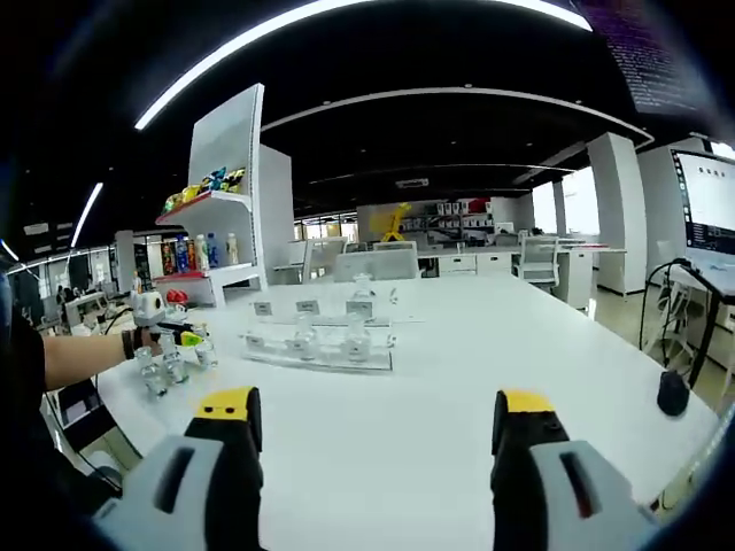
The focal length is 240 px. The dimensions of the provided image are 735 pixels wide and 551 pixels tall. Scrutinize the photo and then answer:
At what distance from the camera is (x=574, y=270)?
6.998ft

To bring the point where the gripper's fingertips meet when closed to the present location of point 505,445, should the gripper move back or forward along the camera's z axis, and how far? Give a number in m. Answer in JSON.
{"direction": "back", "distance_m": 0.064}

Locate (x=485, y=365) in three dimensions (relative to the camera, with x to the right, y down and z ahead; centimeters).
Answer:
(18.6, 15.4, 37.0)

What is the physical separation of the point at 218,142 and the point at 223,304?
1095 millimetres

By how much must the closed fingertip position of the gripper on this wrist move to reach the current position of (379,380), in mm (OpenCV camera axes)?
(-8, 114, 242)

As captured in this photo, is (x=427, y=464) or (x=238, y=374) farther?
(x=238, y=374)

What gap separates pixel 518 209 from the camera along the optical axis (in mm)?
5567

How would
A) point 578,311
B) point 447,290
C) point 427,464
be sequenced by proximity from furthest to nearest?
point 447,290 → point 578,311 → point 427,464

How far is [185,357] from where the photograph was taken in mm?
430

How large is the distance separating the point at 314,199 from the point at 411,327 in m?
5.944

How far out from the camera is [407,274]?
130.7 centimetres

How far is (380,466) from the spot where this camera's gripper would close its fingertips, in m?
0.156

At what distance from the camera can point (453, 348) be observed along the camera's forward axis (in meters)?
0.453

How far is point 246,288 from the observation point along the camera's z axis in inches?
54.15

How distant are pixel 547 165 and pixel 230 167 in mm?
6004

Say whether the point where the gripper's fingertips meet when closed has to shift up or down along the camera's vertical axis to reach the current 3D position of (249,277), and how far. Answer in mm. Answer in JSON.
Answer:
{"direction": "up", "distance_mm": 52}

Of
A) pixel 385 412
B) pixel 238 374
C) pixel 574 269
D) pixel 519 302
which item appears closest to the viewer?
pixel 385 412

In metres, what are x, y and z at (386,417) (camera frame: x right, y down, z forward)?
(0.011, 0.182, 0.276)

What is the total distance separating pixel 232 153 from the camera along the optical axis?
115.5 cm

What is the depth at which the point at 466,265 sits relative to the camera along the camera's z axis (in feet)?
7.935

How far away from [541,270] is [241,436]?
279.5 cm

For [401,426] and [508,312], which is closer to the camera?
[401,426]

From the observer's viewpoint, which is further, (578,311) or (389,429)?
(578,311)

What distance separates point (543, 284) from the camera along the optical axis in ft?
7.306

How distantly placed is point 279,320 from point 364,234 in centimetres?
543.1

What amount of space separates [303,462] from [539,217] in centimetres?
704.0

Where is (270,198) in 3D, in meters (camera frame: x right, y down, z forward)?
(-1.541, -1.134, 3.120)
